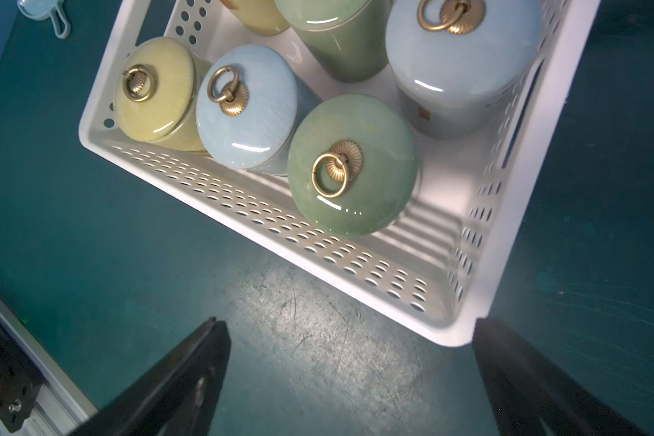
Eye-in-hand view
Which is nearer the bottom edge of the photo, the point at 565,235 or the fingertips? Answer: The fingertips are nearer the bottom of the photo than the point at 565,235.
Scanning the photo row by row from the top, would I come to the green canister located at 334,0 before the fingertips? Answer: Yes.
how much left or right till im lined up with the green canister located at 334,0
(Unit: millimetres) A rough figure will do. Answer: 13 mm to the left, roughly.
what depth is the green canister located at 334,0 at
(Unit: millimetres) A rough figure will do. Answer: That's 168 mm.
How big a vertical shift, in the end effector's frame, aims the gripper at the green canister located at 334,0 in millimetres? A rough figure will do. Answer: The green canister located at 334,0 is 112 mm up.
